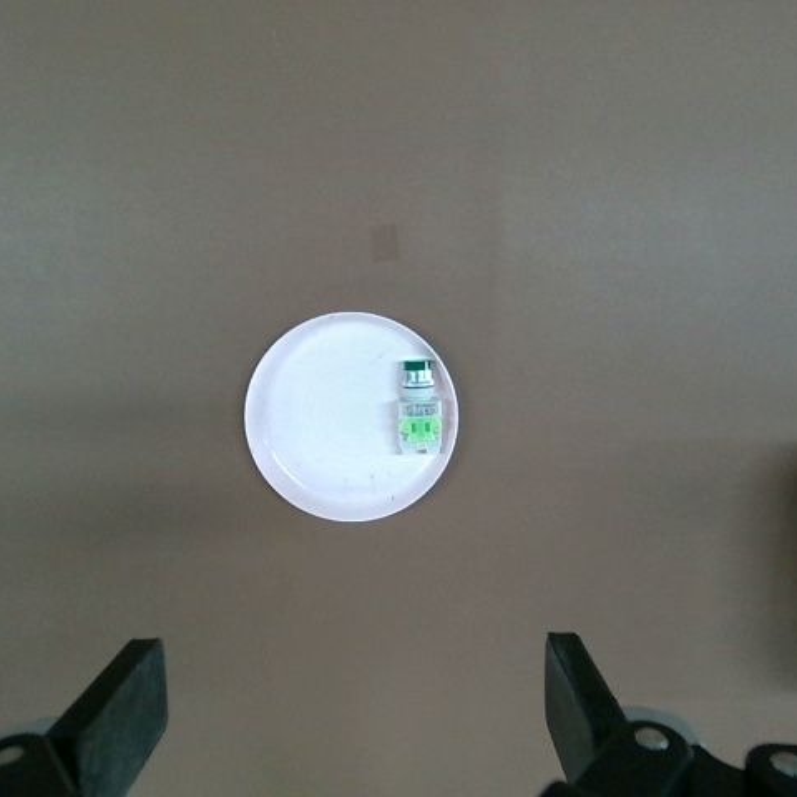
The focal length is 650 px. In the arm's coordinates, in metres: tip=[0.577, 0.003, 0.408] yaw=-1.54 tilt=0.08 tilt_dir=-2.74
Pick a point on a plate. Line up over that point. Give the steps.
Plate: at (322, 391)
Where the gripper would land: (375, 401)
Error right in the picture ≈ -0.047 m
Error up in the picture ≈ 0.010 m
Picture right, in the arm's axes = (cos(yaw), sin(yaw)) = (cos(-1.54), sin(-1.54)) = (0.031, -1.000)
Picture up, in the arm's axes = (-sin(yaw), cos(yaw)) = (1.000, 0.031)
Move = error right × picture right + error up × picture up = -0.047 × (0.031, -1.000) + 0.010 × (1.000, 0.031) = (0.009, 0.047) m
New position = tip + move = (0.577, 0.003) + (0.009, 0.047) = (0.586, 0.050) m
Length of the move = √(0.009² + 0.047²) = 0.048 m
Already lined up (within 0.02 m)? 0.048 ≥ 0.02, so no
